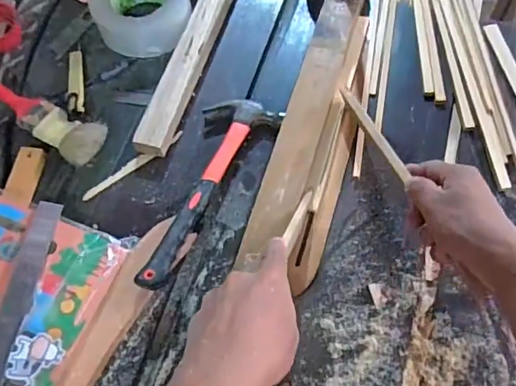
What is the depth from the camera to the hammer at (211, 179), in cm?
61.4
